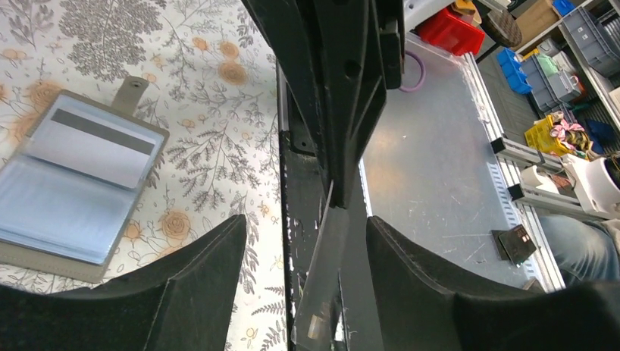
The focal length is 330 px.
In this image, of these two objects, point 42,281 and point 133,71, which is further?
point 133,71

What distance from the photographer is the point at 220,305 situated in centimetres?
10.2

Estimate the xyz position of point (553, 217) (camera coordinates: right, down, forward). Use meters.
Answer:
(0.534, 0.093, 0.704)

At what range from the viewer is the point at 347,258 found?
0.392 meters

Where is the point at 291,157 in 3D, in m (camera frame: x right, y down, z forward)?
(-0.024, -0.023, 0.420)

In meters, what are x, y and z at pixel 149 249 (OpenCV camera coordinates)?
(-0.146, 0.067, 0.295)

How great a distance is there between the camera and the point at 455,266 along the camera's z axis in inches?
3.38

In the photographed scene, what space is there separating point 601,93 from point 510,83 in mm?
715

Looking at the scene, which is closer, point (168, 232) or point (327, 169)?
point (327, 169)

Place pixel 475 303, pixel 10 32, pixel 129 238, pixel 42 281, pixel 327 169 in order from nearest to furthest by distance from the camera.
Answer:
pixel 475 303 → pixel 327 169 → pixel 42 281 → pixel 129 238 → pixel 10 32

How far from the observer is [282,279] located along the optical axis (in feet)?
1.133

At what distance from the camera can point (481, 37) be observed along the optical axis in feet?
2.525

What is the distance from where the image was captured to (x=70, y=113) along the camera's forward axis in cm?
29.5

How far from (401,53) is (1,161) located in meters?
0.326

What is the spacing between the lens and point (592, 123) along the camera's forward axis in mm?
2886

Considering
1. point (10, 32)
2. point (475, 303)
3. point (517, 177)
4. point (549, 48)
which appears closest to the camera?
point (475, 303)

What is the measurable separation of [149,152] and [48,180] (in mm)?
82

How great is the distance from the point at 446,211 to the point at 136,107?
0.465 m

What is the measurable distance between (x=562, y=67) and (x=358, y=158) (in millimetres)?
3950

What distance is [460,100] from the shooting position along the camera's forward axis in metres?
0.726

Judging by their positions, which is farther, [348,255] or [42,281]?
[348,255]

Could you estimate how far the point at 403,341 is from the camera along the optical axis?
0.282 ft

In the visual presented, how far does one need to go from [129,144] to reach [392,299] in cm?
29.8
